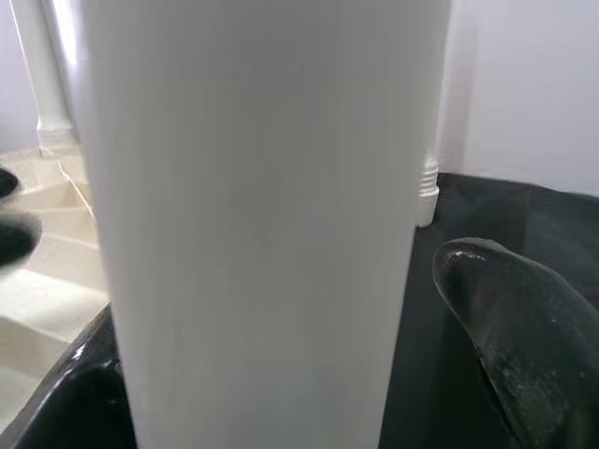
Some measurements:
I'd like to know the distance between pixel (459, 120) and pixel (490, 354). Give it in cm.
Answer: 47.3 centimeters
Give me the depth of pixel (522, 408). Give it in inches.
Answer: 2.4 inches
